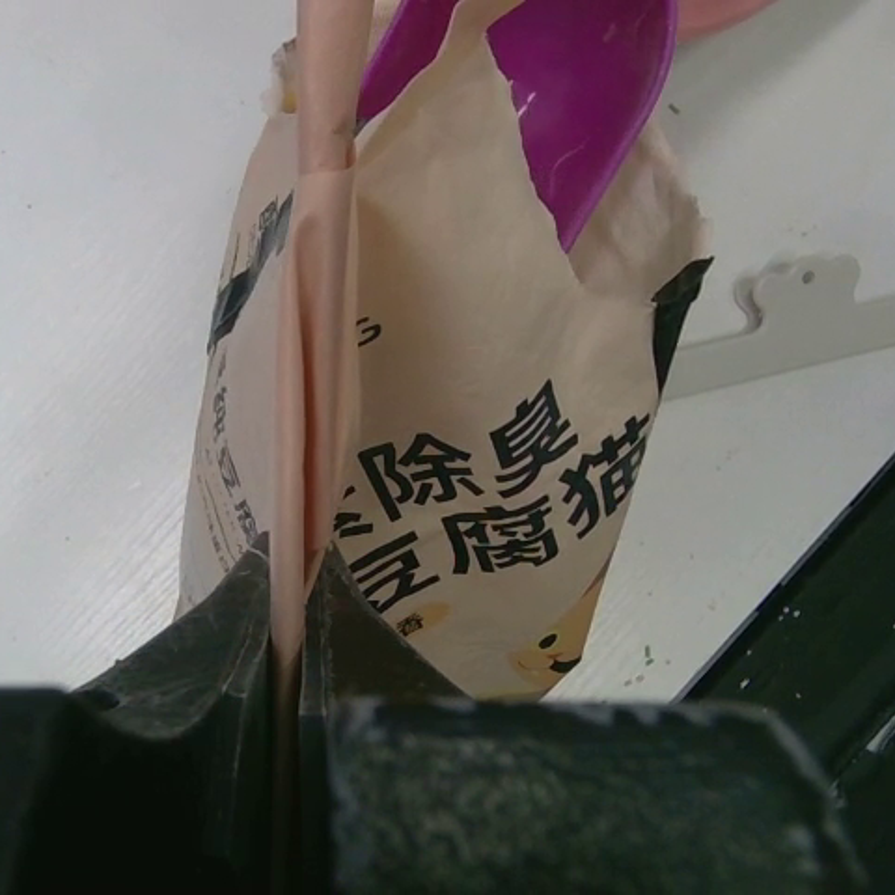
Centering the tool tip on the bag at (442, 353) calls for a sideways translation of 0.026m right.
Ignoring sideways offset, the purple scoop at (584, 51) is ahead of the fingertips along the gripper's pointing direction by 0.092m.
The camera depth at the bag at (442, 353) is 0.155m.
